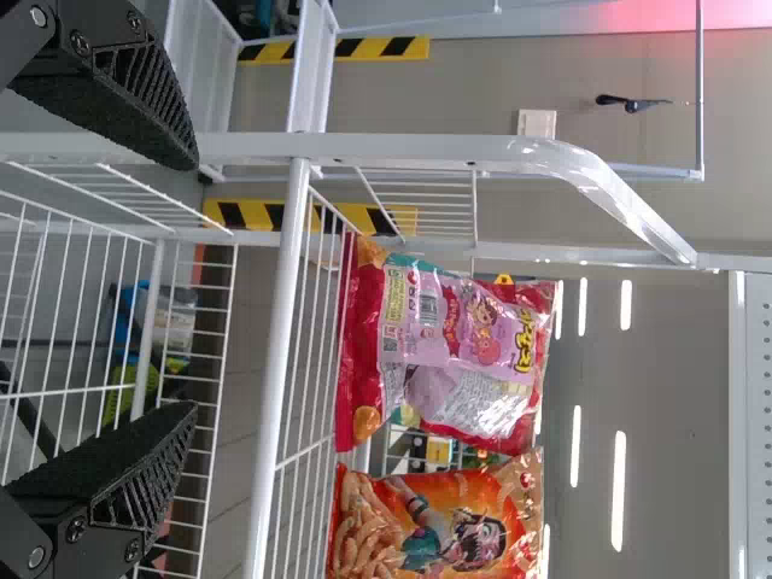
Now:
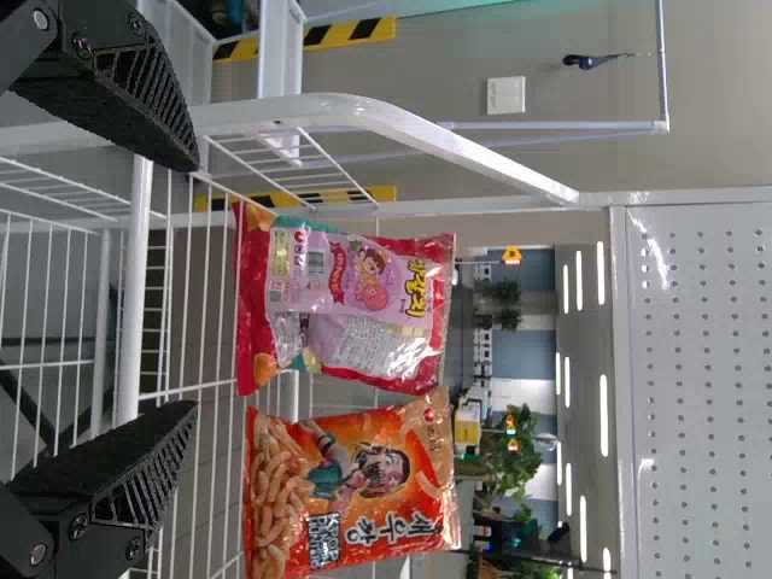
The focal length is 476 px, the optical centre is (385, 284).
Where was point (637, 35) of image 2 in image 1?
[672, 82]
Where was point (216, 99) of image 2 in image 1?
[239, 100]
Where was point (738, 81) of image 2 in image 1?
out of view
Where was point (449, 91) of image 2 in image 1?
[477, 117]
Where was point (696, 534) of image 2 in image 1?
out of view
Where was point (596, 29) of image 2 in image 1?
[631, 71]
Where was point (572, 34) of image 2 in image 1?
[606, 73]
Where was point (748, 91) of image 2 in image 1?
out of view
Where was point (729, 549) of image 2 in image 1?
out of view
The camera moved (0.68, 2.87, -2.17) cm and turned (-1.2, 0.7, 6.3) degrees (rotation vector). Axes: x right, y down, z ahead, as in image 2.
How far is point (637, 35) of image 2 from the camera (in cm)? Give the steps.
In image 1: (672, 82)
Lens distortion: small
With the camera's turn undone = (672, 82) rotated by (1.2, -0.7, -6.3) degrees = (642, 41)
Disparity in y = 41 − 35 = 6 px, too small to triangulate
Depth ≈ 144.1 cm
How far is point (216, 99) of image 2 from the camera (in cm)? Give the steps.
In image 1: (239, 100)
Lens distortion: small
With the camera's turn undone = (239, 100) rotated by (1.2, -0.7, -6.3) degrees = (211, 105)
Disparity in y = 105 − 99 = 6 px, too small to triangulate
Depth ≈ 176.3 cm
